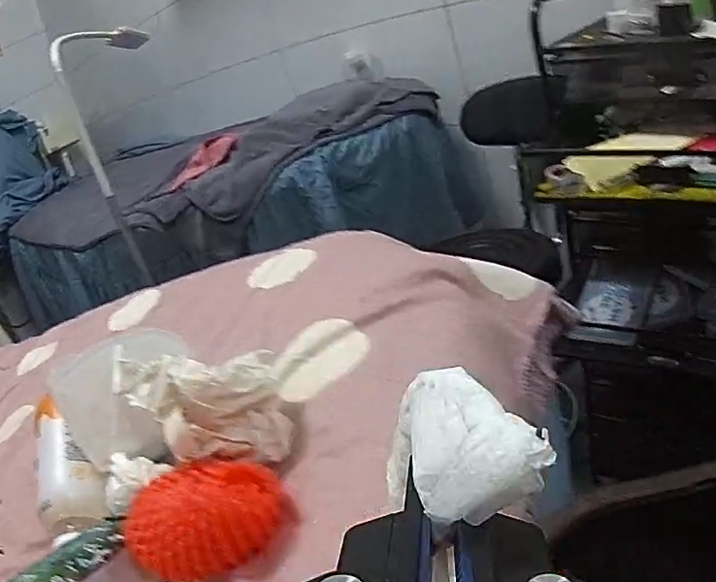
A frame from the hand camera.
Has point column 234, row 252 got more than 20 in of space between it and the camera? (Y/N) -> Y.
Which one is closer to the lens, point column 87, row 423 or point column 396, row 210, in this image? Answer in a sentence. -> Between point column 87, row 423 and point column 396, row 210, the lens is nearest to point column 87, row 423.
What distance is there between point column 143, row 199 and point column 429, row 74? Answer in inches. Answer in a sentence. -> The Euclidean distance from point column 143, row 199 to point column 429, row 74 measures 29.0 in.
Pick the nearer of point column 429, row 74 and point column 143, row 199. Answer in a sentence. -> Between point column 143, row 199 and point column 429, row 74, the nearer to the camera turns out to be point column 143, row 199.
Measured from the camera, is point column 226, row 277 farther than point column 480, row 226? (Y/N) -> N.
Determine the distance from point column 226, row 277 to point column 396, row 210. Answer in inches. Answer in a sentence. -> As the crow flies, point column 226, row 277 to point column 396, row 210 is 24.8 in.
